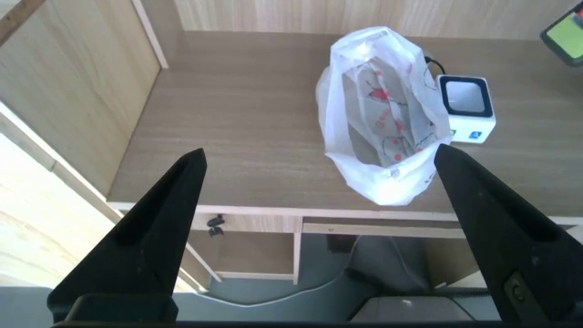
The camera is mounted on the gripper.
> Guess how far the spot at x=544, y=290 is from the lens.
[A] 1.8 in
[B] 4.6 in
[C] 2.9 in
C
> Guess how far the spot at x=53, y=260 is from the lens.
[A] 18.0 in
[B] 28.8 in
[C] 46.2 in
B
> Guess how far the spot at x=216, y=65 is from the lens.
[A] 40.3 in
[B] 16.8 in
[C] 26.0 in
C
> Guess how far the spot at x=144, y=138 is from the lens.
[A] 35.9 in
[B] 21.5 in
B
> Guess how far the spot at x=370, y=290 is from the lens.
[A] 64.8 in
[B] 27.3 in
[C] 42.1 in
C
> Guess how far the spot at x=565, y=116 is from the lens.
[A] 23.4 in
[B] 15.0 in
A
